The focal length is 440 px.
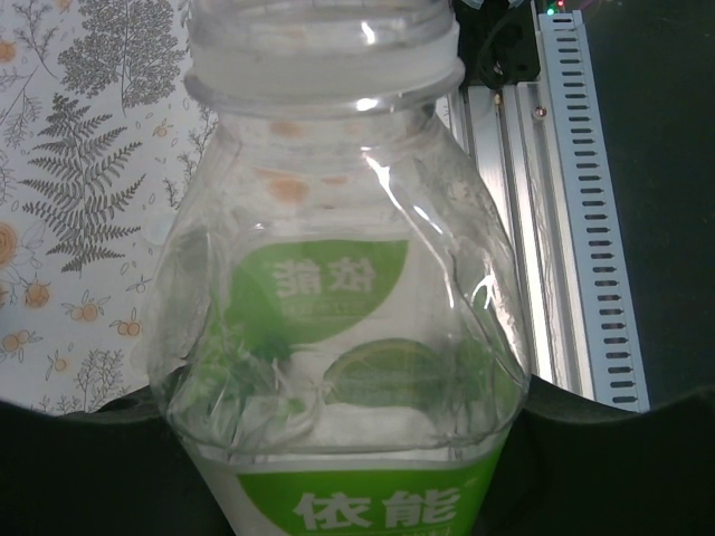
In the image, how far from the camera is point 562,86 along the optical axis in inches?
14.89

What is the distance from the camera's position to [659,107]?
0.376 metres

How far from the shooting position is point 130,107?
36.7 centimetres

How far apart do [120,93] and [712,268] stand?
1.671ft

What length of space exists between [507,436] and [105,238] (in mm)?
356

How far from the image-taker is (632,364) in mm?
330

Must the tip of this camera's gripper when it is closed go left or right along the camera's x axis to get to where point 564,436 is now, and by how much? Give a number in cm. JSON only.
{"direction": "right", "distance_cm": 2.2}

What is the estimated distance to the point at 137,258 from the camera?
13.42 inches

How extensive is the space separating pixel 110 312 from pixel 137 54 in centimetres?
22.5

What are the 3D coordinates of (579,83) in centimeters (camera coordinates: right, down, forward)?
(19.8, -16.3, 37.9)

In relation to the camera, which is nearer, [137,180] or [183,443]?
[183,443]

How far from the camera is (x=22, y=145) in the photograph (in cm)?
35.9

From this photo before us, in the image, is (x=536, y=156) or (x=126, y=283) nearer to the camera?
(x=126, y=283)

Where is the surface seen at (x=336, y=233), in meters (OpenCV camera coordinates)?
(-0.013, -0.027, 0.334)

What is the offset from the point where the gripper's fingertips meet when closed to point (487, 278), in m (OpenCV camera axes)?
(0.100, -0.011, 0.181)

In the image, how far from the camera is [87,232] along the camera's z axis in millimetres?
344

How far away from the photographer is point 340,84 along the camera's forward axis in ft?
1.121

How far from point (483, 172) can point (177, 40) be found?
0.290 m

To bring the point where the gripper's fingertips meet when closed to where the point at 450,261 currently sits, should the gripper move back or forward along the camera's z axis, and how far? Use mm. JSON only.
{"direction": "forward", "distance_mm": 184}

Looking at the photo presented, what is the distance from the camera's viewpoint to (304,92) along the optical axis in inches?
13.37

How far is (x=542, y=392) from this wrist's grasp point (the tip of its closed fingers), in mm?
76

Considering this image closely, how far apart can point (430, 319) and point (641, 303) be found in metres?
0.168

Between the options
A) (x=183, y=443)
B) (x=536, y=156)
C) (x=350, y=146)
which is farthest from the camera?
(x=536, y=156)

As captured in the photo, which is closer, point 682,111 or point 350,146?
point 350,146

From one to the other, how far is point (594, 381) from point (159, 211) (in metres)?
0.362

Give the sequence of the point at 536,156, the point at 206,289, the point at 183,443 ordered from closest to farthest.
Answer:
1. the point at 183,443
2. the point at 206,289
3. the point at 536,156

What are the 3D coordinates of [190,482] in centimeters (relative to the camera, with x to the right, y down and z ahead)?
(-2.7, 3.6, 7.2)
